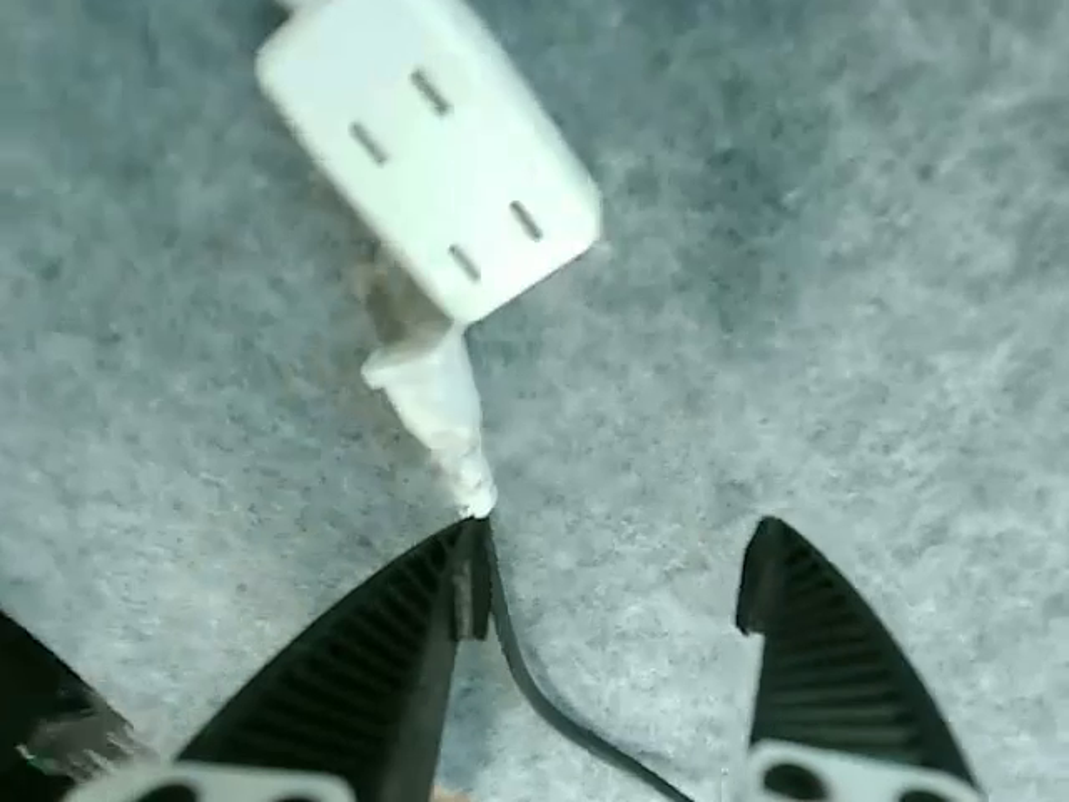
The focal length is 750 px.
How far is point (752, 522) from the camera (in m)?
0.158
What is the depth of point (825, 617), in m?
0.098
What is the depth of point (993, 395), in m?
0.141
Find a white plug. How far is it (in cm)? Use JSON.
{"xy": [403, 96], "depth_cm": 10.4}
